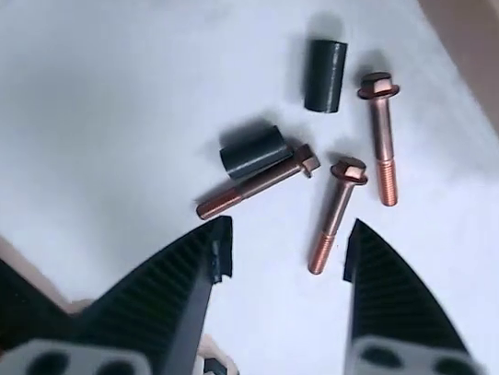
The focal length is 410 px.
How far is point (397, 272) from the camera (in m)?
0.106
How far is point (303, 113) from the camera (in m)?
0.215
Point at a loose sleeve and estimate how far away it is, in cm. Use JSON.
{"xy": [326, 75], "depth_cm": 19.2}
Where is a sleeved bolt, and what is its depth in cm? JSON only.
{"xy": [254, 171], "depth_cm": 21.8}
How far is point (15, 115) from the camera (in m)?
0.215
